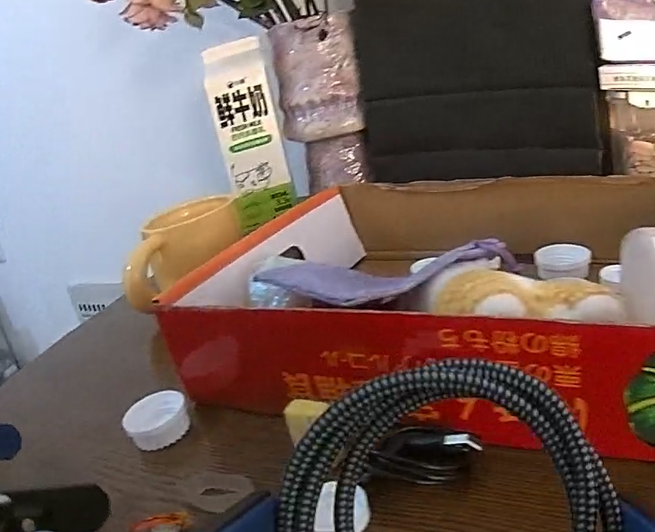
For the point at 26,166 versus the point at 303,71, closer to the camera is the point at 303,71.
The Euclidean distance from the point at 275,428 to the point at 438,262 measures 130 millimeters.
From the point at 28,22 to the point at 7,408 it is 1015 millimeters.
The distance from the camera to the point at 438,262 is 322 millimeters.
